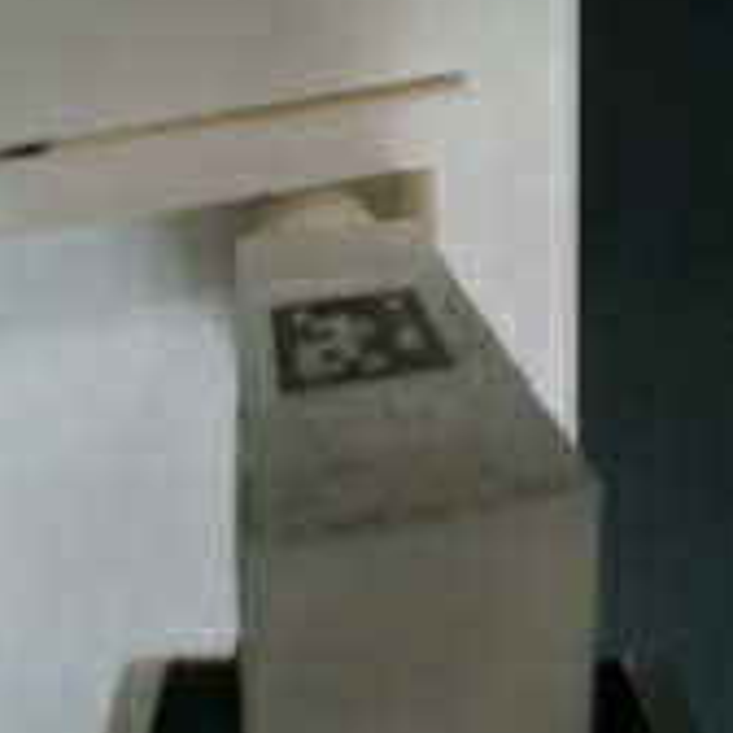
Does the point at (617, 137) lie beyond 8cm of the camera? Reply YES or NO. YES
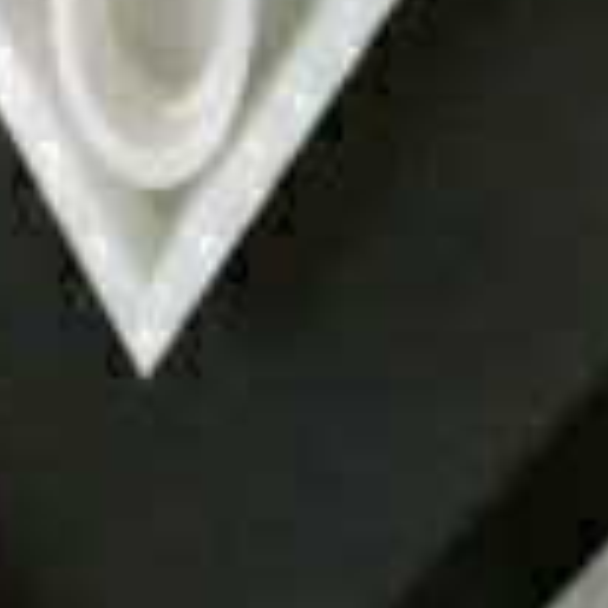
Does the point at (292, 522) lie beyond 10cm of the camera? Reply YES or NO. YES
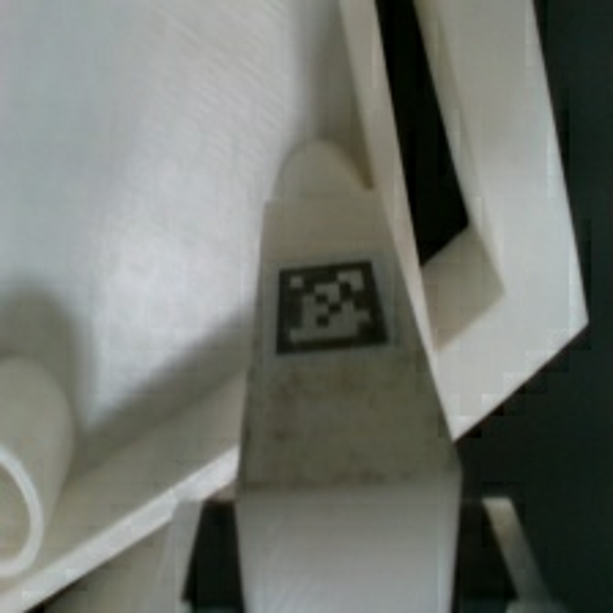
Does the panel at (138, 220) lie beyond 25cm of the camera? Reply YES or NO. NO
